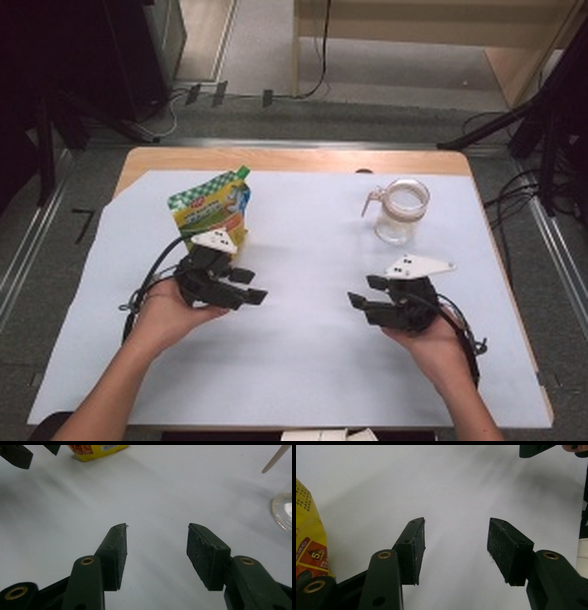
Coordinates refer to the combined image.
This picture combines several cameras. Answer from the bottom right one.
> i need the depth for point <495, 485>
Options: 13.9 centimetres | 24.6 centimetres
24.6 centimetres
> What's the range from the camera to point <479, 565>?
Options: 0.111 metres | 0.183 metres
0.183 metres
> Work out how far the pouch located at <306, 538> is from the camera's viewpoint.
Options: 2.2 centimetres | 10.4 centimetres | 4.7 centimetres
10.4 centimetres
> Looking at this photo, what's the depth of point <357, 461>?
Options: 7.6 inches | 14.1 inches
7.6 inches
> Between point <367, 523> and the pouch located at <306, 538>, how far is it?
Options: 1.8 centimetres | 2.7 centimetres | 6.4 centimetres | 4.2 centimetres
6.4 centimetres
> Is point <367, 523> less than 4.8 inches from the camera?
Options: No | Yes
No
